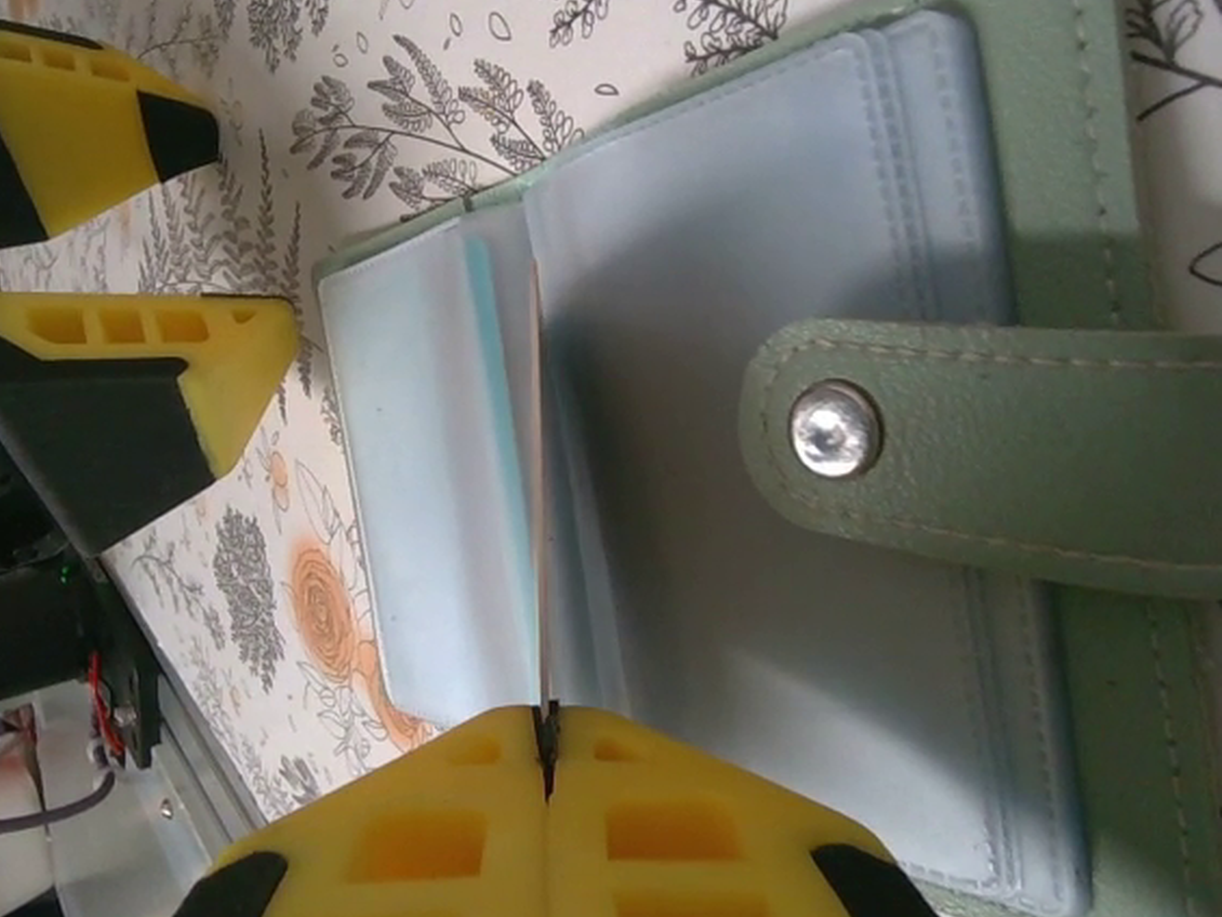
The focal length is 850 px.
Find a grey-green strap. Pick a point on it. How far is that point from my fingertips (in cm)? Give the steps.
Where the fingertips would meet: at (547, 751), depth ~ 9.3 cm
Grey-green strap: at (1045, 453), depth ~ 7.8 cm
Ahead = object depth - fingertip depth = 7.8 - 9.3 = -1.5 cm
Right of the fingertips ~ 4.6 cm
Down from the fingertips ~ -3.3 cm
Straight-line distance = sqrt(ahead**2 + right**2 + down**2) = sqrt((-1.5)**2 + 4.6**2 + (-3.3)**2) = 5.9 cm
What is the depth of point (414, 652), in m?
0.178
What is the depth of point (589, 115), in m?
0.130
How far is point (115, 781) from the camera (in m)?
0.491
